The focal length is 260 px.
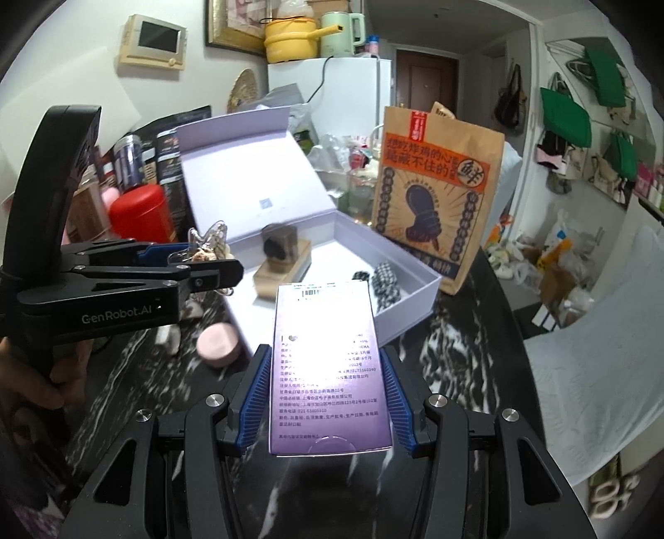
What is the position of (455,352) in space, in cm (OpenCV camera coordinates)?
(14.8, 8.1, 26.2)

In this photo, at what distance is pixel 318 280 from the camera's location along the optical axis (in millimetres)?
362

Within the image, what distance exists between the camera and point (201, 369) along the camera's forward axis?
25.0 centimetres

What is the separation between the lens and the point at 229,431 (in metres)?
0.07

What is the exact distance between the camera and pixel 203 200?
35.0 centimetres

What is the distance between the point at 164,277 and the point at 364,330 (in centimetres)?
10.3

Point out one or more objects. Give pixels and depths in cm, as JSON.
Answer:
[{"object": "purple printed carton", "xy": [326, 365], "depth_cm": 10.8}]

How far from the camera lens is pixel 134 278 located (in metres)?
0.10

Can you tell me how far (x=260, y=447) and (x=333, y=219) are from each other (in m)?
0.35

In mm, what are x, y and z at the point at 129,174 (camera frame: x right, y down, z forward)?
(-339, -186, 312)

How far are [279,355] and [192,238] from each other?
0.12 m

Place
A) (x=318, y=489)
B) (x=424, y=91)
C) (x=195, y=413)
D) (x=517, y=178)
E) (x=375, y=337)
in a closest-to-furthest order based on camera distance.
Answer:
(x=195, y=413) < (x=375, y=337) < (x=318, y=489) < (x=517, y=178) < (x=424, y=91)

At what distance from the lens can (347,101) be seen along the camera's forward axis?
2.731ft

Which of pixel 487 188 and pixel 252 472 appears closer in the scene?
pixel 252 472

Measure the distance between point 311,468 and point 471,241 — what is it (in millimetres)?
305

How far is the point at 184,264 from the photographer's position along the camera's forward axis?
13.0 cm

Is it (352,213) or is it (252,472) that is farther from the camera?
(352,213)

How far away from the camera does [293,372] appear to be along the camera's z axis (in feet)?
0.35
